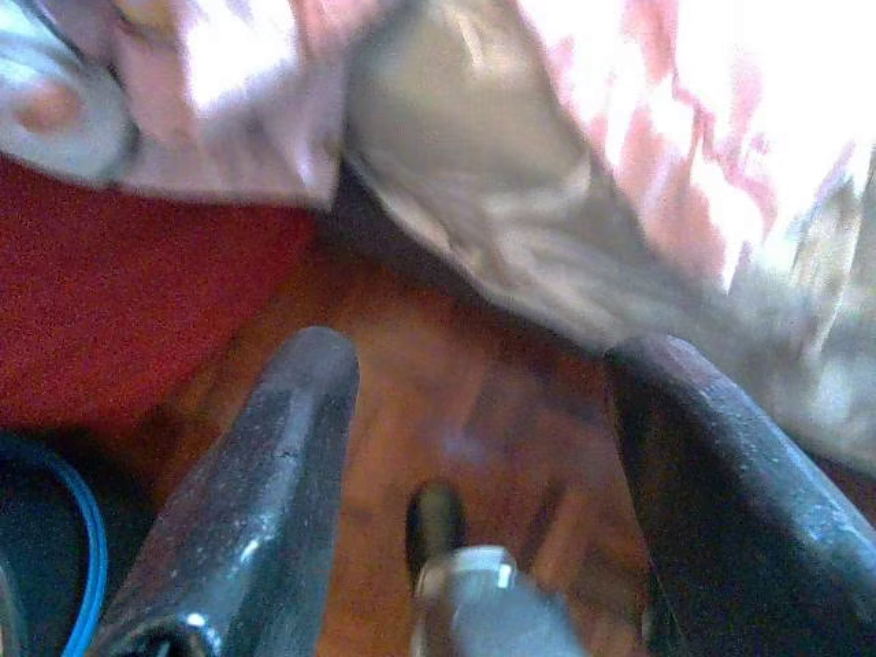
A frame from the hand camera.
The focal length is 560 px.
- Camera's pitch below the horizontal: 81 degrees
